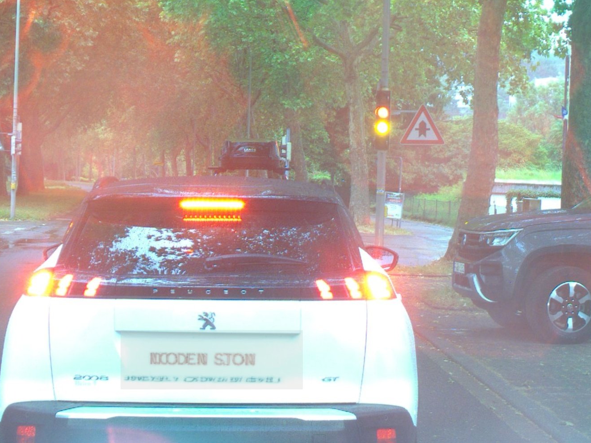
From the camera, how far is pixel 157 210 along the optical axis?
248 inches

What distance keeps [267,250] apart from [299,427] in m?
0.70

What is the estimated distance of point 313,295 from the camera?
610cm

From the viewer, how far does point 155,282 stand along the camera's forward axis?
6004 millimetres

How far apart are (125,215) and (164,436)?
87 cm

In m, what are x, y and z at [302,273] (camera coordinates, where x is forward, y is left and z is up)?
(6.05, -0.03, -0.20)

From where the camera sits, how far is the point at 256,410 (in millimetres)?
5957

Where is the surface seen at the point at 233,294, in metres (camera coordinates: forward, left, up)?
(5.97, 0.24, -0.28)

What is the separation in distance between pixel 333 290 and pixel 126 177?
935 mm

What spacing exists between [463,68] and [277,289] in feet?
135

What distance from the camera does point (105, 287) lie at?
19.6 ft

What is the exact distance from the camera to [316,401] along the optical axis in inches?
235

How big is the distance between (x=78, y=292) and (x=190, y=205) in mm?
551

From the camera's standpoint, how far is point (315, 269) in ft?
20.0

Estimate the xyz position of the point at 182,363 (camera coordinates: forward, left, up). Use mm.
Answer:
(5941, 439, -548)

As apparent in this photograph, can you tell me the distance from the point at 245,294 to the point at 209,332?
0.67 feet

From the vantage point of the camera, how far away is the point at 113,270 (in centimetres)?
603

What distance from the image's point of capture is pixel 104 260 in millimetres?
6141
